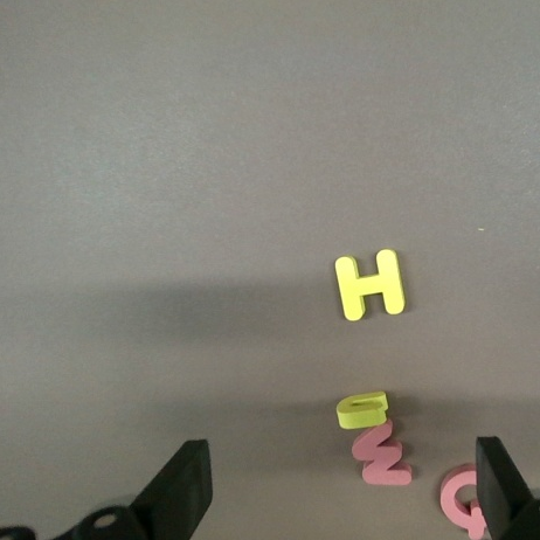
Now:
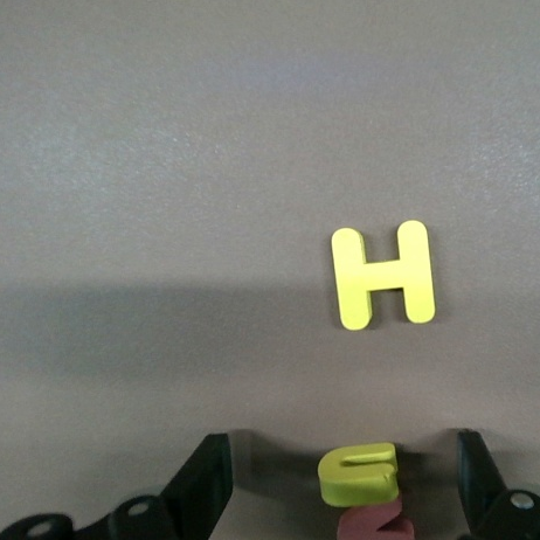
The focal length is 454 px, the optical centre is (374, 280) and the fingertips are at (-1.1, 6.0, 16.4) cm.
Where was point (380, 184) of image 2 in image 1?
[364, 224]
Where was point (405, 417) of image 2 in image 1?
[391, 373]
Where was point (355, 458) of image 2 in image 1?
[359, 401]
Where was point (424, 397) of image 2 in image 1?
[402, 361]
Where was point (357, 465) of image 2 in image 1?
[360, 405]
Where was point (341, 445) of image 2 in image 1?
[348, 392]
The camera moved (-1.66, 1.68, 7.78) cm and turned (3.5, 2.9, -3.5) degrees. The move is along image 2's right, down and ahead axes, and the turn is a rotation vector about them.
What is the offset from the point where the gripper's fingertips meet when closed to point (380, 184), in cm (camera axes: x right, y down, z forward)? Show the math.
In image 1: (364, 224)
Lens distortion: small
Without the rotation = (364, 224) rotated by (-3.5, -2.9, 3.5) degrees = (344, 251)
Disparity in y = 251 - 184 = 67 px
Pixels from centre = 251 - 280 = -29 px
Depth = (focal length * move down - pixels from centre * move ahead) / disparity = (454 * 1.68 - (-29) * 7.78) / 67 = (762.72 - (-225.62)) / 67 = 988.34 / 67 = 14.8 cm
Right of the camera = (x - centre x) * depth / focal length = (380 - 374) * 14.8 / 454 = 0.2 cm
Down from the camera = (y - centre y) * depth / focal length = (184 - 280) * 14.8 / 454 = -3.1 cm
Offset = (right, down, depth) - fingertips = (0.2, -3.1, 14.8) - (-1.1, 6.0, 16.4) = (1.3, -9.1, -1.6) cm
Between the fingers? no
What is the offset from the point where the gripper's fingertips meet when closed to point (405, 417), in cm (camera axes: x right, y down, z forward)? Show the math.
In image 1: (391, 373)
Lens distortion: small
Without the rotation = (391, 373) rotated by (-3.5, -2.9, 3.5) degrees = (361, 402)
Disparity in x = 361 - 405 = -44 px
Pixels from centre = 361 - 374 = -13 px
Depth = (focal length * move right - pixels from centre * move ahead) / disparity = (454 * (-1.66) - (-13) * 7.78) / (-44) = (-753.64 - (-101.14)) / (-44) = -652.5 / (-44) = 14.8 cm
Right of the camera = (x - centre x) * depth / focal length = (405 - 374) * 14.8 / 454 = 1.0 cm
Down from the camera = (y - centre y) * depth / focal length = (417 - 280) * 14.8 / 454 = 4.5 cm
Offset = (right, down, depth) - fingertips = (1.0, 4.5, 14.8) - (-1.1, 6.0, 16.4) = (2.1, -1.5, -1.6) cm
Between the fingers? maybe
